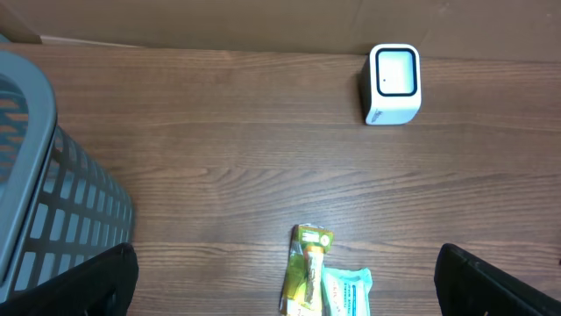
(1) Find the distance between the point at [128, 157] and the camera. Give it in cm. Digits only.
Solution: 48.7
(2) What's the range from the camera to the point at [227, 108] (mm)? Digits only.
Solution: 531
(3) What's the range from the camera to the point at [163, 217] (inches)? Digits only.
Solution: 17.9
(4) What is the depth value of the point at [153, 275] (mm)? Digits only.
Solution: 425
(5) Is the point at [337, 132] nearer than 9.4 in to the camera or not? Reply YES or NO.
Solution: NO
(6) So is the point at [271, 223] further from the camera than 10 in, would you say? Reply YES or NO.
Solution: YES
